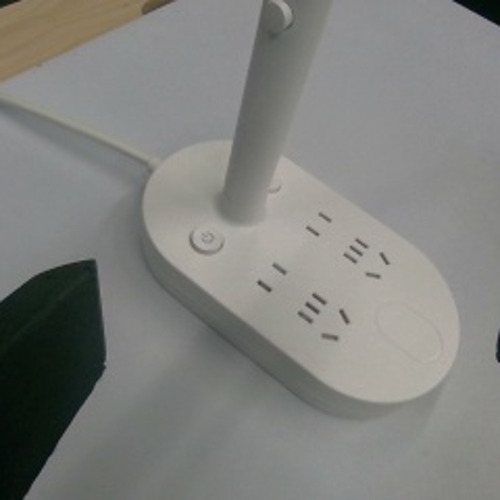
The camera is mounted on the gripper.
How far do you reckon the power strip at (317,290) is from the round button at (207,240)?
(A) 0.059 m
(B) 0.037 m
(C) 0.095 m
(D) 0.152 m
(A)
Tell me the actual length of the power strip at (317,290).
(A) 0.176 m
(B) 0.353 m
(A)
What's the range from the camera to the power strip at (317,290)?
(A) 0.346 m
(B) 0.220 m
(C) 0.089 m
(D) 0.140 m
(B)
